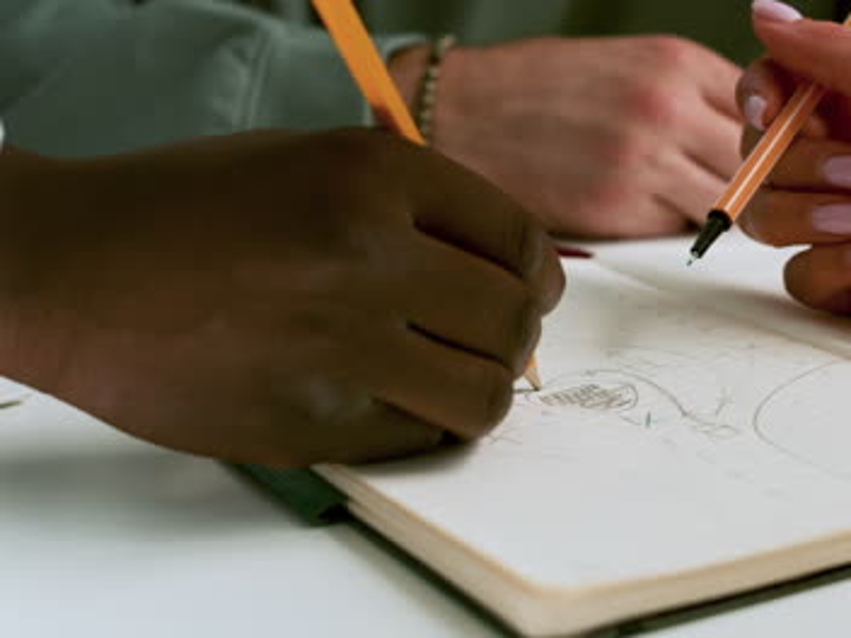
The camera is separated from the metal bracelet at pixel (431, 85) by 62.4 cm.
